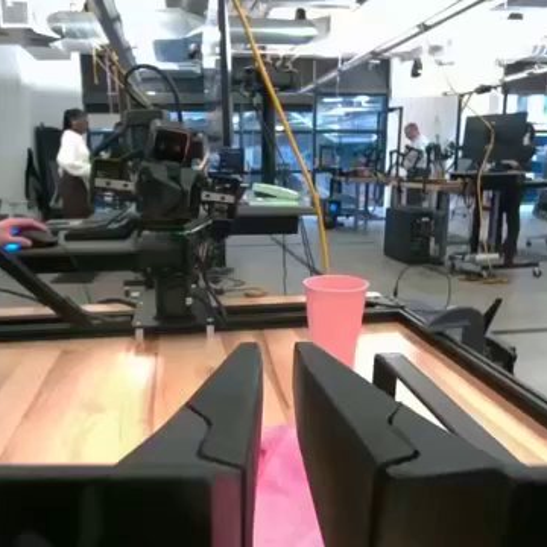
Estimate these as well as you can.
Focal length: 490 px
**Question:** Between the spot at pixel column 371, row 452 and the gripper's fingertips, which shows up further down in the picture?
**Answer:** the spot at pixel column 371, row 452

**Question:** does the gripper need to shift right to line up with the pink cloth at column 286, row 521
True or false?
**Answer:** true

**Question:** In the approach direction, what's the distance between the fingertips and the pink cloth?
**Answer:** 7.1in

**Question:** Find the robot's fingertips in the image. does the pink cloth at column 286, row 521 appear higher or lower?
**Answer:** lower

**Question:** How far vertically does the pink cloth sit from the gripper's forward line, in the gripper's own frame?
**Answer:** down: 9.4in

